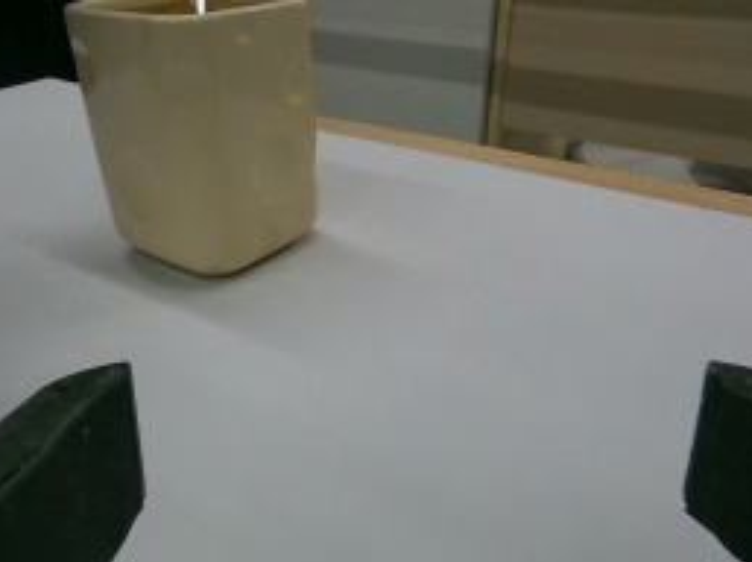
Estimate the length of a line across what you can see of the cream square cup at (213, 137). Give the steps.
Actual span: about 9.7 cm
Edge pixels: (92, 137), (314, 137)
Span in pixels = 314 - 92 = 222 px
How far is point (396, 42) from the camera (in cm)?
148.1
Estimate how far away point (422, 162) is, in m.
0.421
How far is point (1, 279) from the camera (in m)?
0.296
